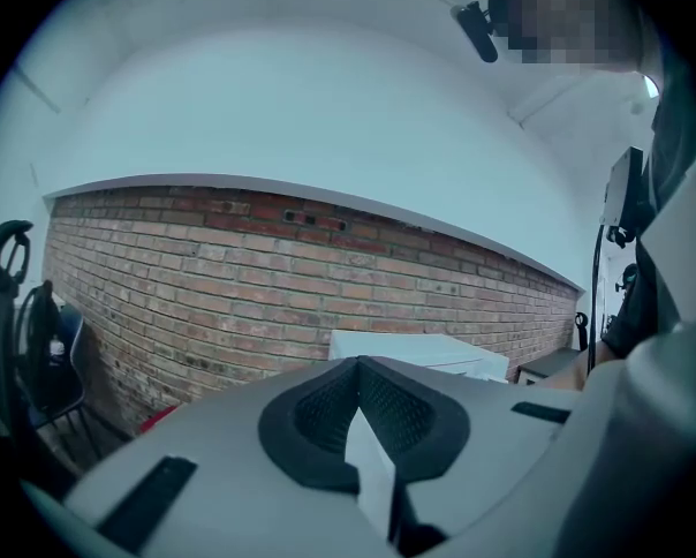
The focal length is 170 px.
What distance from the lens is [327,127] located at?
500mm

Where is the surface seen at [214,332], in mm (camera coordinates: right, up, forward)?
(-483, -196, 535)

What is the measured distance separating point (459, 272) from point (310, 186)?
725 mm

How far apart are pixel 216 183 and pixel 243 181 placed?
0.412 ft

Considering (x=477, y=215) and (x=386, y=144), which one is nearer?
(x=386, y=144)

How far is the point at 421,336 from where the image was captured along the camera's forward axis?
613mm

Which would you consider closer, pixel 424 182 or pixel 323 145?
pixel 323 145

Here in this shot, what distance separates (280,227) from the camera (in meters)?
0.596

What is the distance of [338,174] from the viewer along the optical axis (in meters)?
0.500

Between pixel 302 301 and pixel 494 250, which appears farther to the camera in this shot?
pixel 494 250

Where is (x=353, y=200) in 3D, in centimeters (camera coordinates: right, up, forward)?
(1.6, 25.7, 53.7)

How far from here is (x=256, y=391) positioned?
0.067 metres

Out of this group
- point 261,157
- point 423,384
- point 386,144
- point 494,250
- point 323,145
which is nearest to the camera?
point 423,384

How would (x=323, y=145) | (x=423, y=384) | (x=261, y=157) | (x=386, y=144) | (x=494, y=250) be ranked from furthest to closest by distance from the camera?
(x=494, y=250), (x=386, y=144), (x=323, y=145), (x=261, y=157), (x=423, y=384)

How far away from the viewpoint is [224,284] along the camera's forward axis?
550mm

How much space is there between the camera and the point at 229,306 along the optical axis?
21.69 inches

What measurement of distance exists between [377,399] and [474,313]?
35.29 inches

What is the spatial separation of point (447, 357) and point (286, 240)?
2.028 feet

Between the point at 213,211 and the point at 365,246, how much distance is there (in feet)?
1.984

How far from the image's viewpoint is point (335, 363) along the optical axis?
102 mm

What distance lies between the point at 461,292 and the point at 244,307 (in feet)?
2.986

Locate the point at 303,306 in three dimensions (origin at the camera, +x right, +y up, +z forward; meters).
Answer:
(-0.156, -0.095, 0.599)

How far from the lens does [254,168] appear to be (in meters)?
0.449
